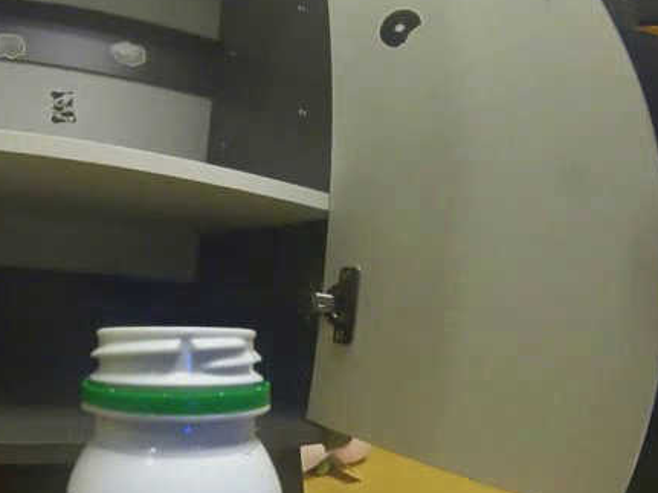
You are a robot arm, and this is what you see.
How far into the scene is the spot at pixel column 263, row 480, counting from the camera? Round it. approximately 9 cm
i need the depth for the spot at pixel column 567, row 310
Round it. approximately 25 cm
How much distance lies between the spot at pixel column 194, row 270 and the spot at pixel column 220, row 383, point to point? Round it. approximately 49 cm
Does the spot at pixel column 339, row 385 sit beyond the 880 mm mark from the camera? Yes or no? no
